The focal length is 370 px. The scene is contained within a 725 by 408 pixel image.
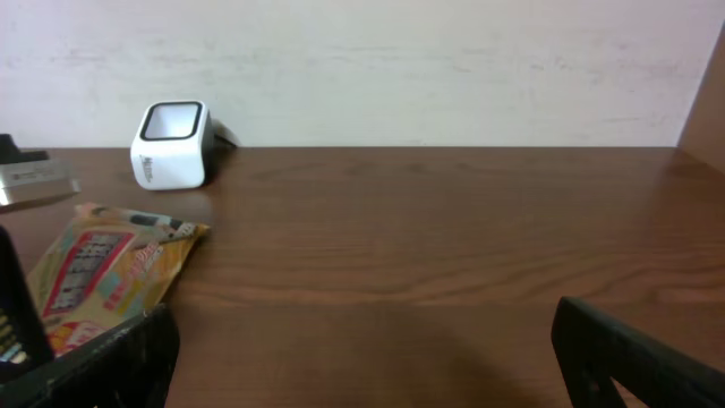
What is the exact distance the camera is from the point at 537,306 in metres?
0.309

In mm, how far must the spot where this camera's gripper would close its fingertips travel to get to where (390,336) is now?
204

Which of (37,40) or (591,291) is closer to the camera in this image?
(591,291)

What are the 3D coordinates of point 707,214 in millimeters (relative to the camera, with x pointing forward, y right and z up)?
(427, 409, -14)

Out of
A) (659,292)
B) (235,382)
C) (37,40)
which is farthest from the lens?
(37,40)

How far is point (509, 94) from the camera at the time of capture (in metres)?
0.569

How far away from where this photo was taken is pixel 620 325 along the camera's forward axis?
75mm

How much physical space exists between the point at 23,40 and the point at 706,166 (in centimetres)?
100.8

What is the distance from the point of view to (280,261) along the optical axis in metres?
0.362

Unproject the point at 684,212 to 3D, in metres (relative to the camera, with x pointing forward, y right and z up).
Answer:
(0.432, 0.387, -0.012)

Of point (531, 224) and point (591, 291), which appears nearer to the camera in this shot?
point (591, 291)

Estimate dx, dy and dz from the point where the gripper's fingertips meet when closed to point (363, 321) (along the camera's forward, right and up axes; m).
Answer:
(0.202, 0.003, -0.061)

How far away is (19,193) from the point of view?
20.5 centimetres

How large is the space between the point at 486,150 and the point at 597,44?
0.704 feet

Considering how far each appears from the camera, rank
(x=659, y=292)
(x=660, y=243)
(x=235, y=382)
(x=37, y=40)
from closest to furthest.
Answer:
1. (x=235, y=382)
2. (x=659, y=292)
3. (x=660, y=243)
4. (x=37, y=40)

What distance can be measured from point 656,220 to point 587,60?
0.266 meters

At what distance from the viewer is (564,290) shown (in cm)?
32.4

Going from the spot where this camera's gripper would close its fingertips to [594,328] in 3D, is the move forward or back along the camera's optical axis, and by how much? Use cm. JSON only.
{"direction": "back", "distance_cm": 1.7}

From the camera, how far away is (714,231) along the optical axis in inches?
15.69

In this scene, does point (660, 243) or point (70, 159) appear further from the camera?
point (70, 159)

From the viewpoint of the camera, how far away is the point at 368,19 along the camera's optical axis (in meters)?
0.514

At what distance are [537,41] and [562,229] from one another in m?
0.296

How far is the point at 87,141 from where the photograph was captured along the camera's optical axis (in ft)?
1.973

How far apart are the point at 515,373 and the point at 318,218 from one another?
0.831 ft

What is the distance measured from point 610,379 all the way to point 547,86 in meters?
0.581

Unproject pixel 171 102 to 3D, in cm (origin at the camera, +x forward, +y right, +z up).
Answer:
(51.8, -26.6, 14.1)

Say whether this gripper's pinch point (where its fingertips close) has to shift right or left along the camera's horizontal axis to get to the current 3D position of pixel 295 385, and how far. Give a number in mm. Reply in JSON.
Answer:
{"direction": "left", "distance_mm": 43}
